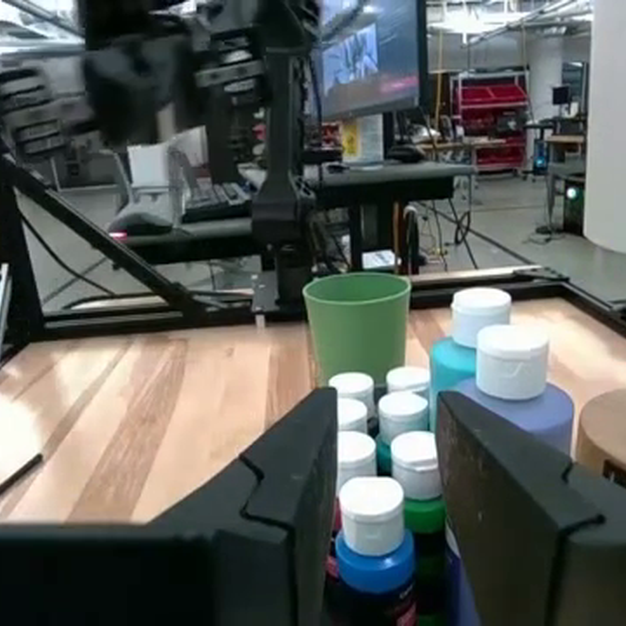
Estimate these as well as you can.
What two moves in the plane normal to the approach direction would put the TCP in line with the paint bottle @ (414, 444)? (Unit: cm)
right by 2.5cm, down by 9.4cm
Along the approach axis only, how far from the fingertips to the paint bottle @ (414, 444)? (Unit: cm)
13.1cm
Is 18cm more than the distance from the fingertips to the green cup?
no
